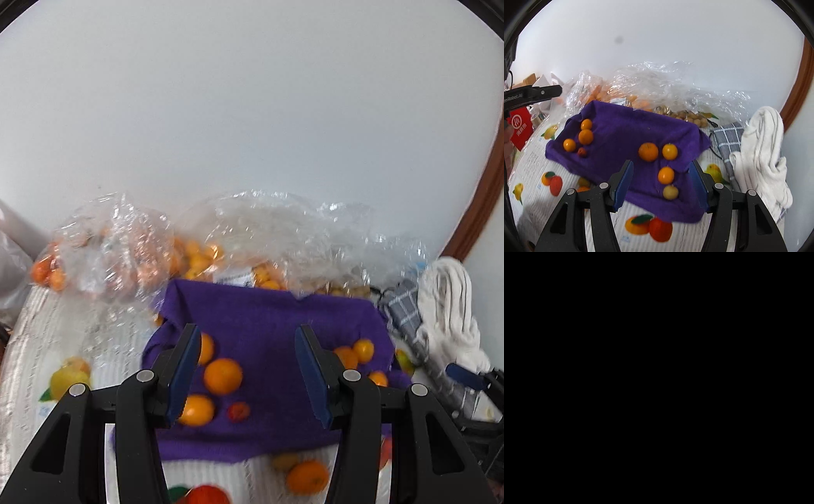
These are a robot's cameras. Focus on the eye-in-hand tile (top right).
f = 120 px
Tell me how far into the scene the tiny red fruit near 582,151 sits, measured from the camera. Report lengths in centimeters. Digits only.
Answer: 22.2
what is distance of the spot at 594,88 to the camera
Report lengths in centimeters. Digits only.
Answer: 33.6
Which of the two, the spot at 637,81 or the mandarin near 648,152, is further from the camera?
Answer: spot at 637,81
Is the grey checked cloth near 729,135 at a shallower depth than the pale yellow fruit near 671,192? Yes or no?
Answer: No
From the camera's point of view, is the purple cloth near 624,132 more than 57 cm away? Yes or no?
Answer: No
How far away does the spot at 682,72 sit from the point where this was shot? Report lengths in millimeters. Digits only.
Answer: 274
